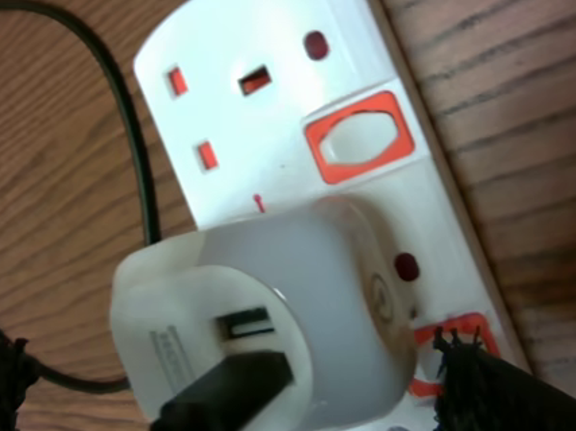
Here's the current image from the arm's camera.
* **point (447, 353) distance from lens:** 103 millimetres.
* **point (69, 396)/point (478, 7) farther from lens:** Point (69, 396).
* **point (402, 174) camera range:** 102 millimetres.
